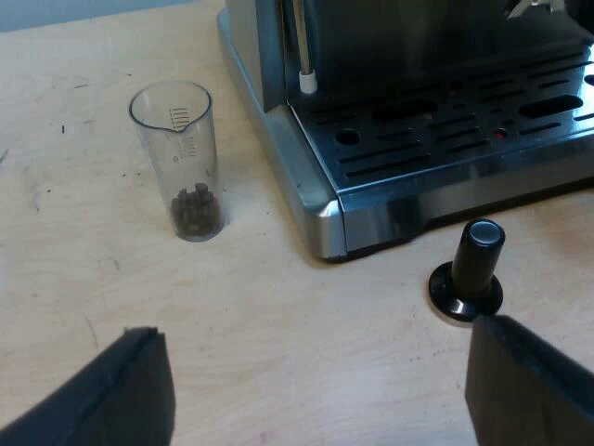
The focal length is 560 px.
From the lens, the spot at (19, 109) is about 539 millimetres away.
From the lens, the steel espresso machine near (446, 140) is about 419 millimetres away.
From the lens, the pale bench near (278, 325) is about 380 millimetres away.
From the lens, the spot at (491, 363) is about 107 millimetres away.
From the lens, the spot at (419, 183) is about 391 millimetres away.
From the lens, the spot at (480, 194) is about 410 millimetres away.
